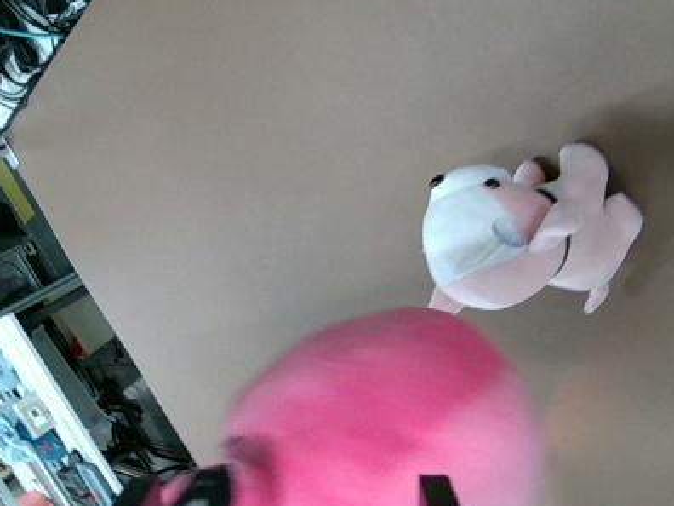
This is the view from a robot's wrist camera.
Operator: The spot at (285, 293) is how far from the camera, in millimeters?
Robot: 994 mm.
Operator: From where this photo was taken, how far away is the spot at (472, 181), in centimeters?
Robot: Approximately 48.8 cm.
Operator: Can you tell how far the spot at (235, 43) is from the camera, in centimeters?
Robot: Close to 79.5 cm.
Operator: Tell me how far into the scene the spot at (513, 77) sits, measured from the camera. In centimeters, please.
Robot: I'd estimate 56.8 cm.
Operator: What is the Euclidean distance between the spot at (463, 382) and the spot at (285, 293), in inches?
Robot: Roughly 32.4 in in a straight line.
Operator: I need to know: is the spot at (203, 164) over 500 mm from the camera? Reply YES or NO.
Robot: YES
